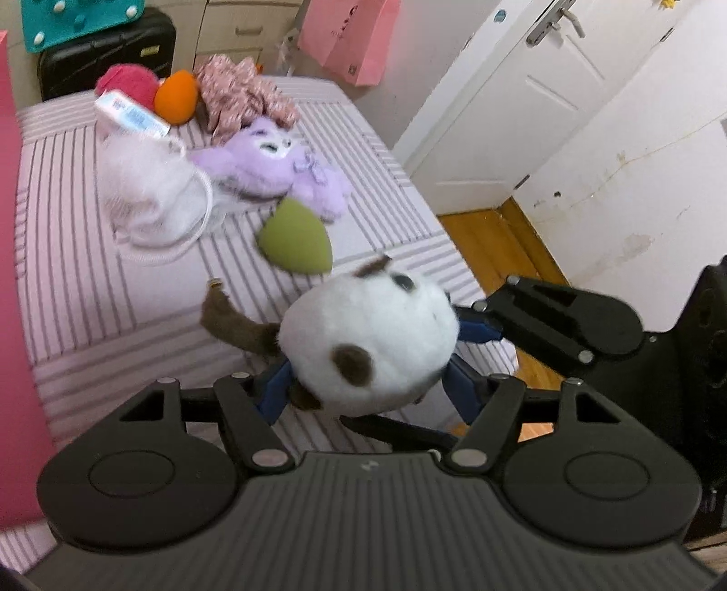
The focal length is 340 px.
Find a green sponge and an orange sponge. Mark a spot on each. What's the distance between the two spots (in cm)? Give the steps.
Green sponge: at (296, 243), depth ≈ 19.9 cm
Orange sponge: at (178, 97), depth ≈ 20.4 cm
Offset in the image plane ≈ 15.9 cm
Depth offset = 20.4 − 19.9 = 0.5 cm
Total distance = √(offset in the image plane² + depth offset²) = √(15.9² + 0.5²) = 15.9 cm
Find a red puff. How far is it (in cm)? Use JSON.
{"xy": [127, 85], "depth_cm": 17.7}
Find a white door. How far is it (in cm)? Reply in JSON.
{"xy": [522, 99], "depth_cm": 81.4}
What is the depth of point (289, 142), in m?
0.23
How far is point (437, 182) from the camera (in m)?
1.09
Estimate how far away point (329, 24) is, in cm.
70.0
